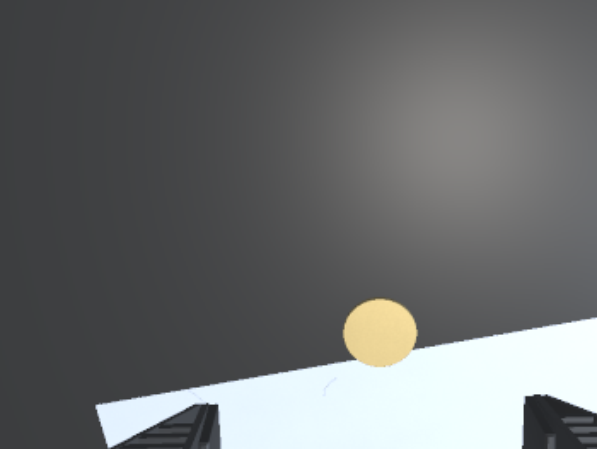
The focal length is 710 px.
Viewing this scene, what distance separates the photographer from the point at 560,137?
21.1 cm

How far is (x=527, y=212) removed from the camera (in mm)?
218

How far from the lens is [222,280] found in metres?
0.23

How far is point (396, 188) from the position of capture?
0.716 feet

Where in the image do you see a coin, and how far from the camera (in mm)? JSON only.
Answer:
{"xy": [379, 332], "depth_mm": 230}

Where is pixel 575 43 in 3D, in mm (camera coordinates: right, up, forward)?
(81, 53, 203)

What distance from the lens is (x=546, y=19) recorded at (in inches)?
7.92

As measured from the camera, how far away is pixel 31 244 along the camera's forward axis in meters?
0.23

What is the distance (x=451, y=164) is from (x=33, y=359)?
15.2cm

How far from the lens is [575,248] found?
8.66 inches

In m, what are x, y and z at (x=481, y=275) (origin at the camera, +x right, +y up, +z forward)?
(0.058, -0.016, 0.224)

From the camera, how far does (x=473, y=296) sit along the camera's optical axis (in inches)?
8.92
